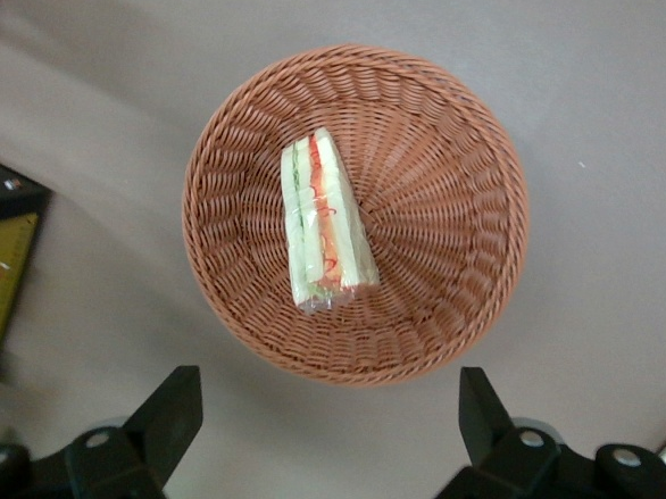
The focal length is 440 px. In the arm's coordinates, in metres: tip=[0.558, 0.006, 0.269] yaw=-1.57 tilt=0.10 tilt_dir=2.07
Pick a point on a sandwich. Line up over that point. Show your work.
Sandwich: at (321, 225)
Spot straight below the gripper: (376, 230)
Offset right in the image ≈ -0.036 m
Offset up in the image ≈ 0.021 m
Image right, in the arm's axes = (cos(yaw), sin(yaw)) = (cos(-1.57), sin(-1.57)) = (0.001, -1.000)
Image up, in the arm's axes = (-sin(yaw), cos(yaw)) = (1.000, 0.001)
Move = offset right × image right + offset up × image up = -0.036 × (0.001, -1.000) + 0.021 × (1.000, 0.001) = (0.021, 0.036) m
Goal = tip + move = (0.558, 0.006) + (0.021, 0.036) = (0.579, 0.042) m
Length of the move = √(0.021² + 0.036²) = 0.042 m
Already lined up (within 0.02 m)? 0.042 ≥ 0.02, so no
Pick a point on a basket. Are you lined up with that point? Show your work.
Basket: at (455, 283)
Spot straight below the gripper: (376, 230)
Offset right in the image ≈ 0.075 m
Offset up in the image ≈ -0.051 m
Image right, in the arm's axes = (cos(yaw), sin(yaw)) = (cos(-1.57), sin(-1.57)) = (0.001, -1.000)
Image up, in the arm's axes = (-sin(yaw), cos(yaw)) = (1.000, 0.001)
Move = offset right × image right + offset up × image up = 0.075 × (0.001, -1.000) + (-0.051) × (1.000, 0.001) = (-0.051, -0.075) m
Goal = tip + move = (0.558, 0.006) + (-0.051, -0.075) = (0.507, -0.069) m
Length of the move = √((-0.051)² + (-0.075)²) = 0.091 m
Lined up (within 0.02 m)? 0.091 ≥ 0.02, so no
